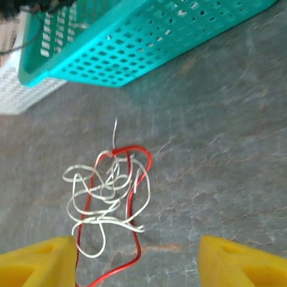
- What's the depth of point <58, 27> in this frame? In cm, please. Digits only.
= 29.8
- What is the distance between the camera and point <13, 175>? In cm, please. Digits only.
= 47.1
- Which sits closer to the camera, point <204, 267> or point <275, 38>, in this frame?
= point <204, 267>
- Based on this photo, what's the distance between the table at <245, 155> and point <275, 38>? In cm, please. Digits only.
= 9.4
